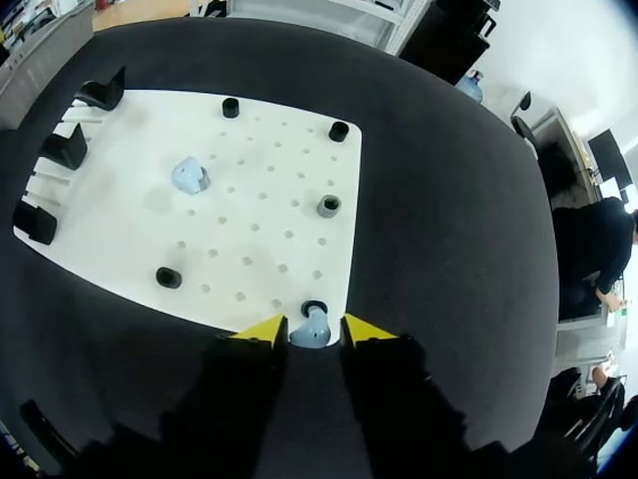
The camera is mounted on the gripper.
(1) depth of the spot at pixel x=518, y=198
Report lengths in cm.
Solution: It's roughly 23.3 cm from the lens.
(2) Determine whether the spot at pixel x=139, y=258 or the spot at pixel x=156, y=64 is closer to the camera.
Solution: I'd say the spot at pixel x=139, y=258.
(3) Nearer to camera: the spot at pixel x=250, y=131, or the spot at pixel x=131, y=222?
Solution: Should be the spot at pixel x=131, y=222.
(4) What's the camera's distance to the spot at pixel x=354, y=76, in cm?
Solution: Roughly 20.4 cm from the viewpoint.
(5) How far are the spot at pixel x=139, y=258 and the spot at pixel x=250, y=131 from each other, in cm?
Solution: Roughly 11.2 cm in a straight line.
(6) Could you estimate how far the spot at pixel x=413, y=157 is from the camera, in cm?
Solution: Roughly 19.0 cm from the viewpoint.
